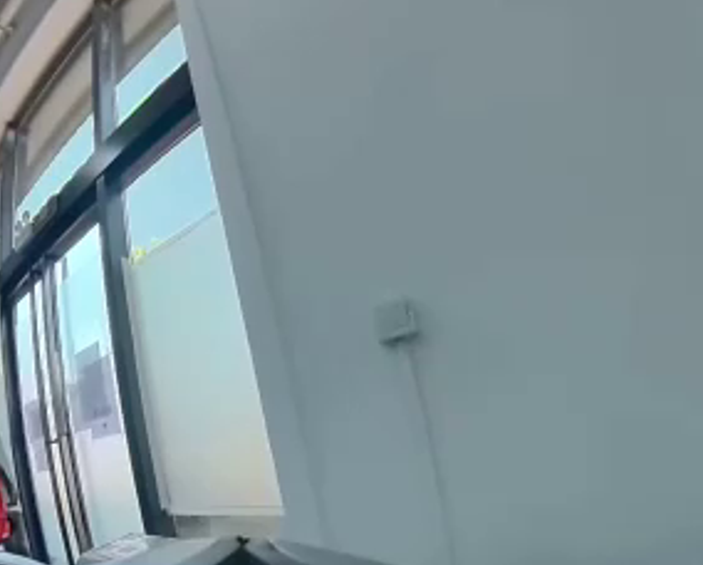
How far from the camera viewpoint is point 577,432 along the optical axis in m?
0.65

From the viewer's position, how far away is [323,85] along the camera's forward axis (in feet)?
3.33

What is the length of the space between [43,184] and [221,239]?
7.229ft

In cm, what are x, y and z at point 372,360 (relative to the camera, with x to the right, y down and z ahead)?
(4.9, 16.7, 81.7)

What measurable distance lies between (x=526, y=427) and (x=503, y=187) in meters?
0.48

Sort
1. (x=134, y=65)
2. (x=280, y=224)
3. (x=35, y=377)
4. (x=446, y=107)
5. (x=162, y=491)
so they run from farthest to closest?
(x=134, y=65) > (x=35, y=377) > (x=162, y=491) > (x=280, y=224) > (x=446, y=107)

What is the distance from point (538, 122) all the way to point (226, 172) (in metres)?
0.80

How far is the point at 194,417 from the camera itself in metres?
1.34

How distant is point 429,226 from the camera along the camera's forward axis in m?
0.84

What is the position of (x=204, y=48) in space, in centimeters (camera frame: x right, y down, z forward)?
(-48.5, -88.6, 124.8)

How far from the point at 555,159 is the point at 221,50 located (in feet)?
3.61

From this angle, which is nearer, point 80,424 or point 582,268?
point 582,268

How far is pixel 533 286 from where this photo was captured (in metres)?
0.74

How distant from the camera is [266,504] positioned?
1.15 metres

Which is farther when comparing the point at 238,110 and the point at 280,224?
the point at 238,110

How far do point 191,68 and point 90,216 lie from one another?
1223mm

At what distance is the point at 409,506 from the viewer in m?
0.72

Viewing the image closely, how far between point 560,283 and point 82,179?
232.9 centimetres

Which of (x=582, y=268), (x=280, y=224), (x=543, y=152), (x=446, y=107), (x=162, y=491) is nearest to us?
(x=582, y=268)

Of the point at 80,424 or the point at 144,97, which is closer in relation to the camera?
the point at 80,424

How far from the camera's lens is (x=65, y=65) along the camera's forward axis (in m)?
2.75

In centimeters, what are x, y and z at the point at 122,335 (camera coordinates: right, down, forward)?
(-108.7, 22.4, 155.7)

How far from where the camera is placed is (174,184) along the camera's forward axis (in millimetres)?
1667
